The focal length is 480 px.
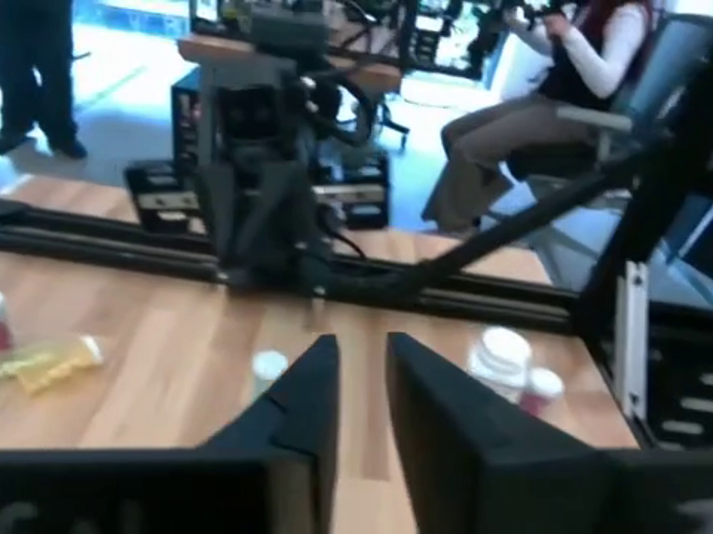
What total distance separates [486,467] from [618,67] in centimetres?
203.6

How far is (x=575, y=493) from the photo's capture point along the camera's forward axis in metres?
0.041

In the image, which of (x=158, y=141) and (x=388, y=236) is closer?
(x=388, y=236)

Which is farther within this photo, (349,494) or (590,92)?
(590,92)

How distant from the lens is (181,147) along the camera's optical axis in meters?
2.492

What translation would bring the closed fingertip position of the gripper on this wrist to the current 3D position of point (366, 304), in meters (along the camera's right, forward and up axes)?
(0.009, 0.446, -0.023)

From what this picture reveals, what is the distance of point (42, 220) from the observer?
22.00 inches

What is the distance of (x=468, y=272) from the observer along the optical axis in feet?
2.030

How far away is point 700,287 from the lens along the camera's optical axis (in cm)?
251.2

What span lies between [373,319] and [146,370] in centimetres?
24.2

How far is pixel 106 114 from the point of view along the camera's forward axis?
10.294 feet

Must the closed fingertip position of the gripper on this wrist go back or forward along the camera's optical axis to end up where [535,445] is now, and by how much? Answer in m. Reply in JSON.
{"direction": "back", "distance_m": 0.049}

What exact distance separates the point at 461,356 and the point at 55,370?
38.7 cm

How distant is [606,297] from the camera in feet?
1.778

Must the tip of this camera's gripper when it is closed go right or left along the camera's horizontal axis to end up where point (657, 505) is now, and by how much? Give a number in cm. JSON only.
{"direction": "right", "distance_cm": 2.2}

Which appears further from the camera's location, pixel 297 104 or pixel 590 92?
pixel 590 92

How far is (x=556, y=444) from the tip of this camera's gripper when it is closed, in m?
0.055

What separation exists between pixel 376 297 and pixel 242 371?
0.181m

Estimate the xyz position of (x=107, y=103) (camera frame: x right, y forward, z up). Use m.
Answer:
(-1.799, 3.326, 1.186)

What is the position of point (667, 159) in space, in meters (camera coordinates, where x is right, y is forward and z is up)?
(0.281, 0.460, 0.098)

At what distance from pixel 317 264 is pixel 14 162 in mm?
2638

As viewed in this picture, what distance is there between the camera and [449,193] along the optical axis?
7.279 feet

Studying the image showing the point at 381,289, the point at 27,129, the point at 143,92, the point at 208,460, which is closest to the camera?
the point at 208,460

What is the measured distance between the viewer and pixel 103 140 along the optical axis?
9.185 feet

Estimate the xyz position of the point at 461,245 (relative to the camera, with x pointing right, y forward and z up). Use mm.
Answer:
(110, 524, 23)

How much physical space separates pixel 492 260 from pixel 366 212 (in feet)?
1.307

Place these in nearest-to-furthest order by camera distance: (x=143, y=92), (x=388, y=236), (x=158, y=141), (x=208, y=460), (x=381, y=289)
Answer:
(x=208, y=460) → (x=381, y=289) → (x=388, y=236) → (x=158, y=141) → (x=143, y=92)
